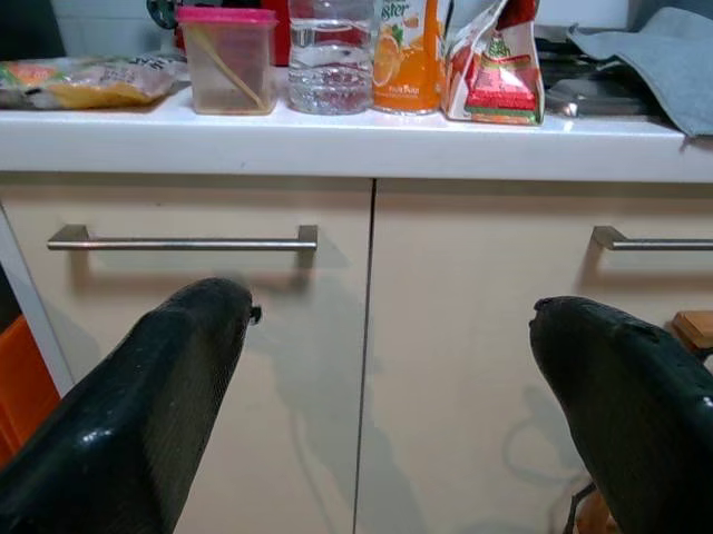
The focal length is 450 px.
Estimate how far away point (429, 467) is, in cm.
50.2
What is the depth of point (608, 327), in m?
0.08
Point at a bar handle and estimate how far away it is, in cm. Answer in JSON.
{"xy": [183, 244], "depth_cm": 33.6}
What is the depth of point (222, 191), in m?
0.33
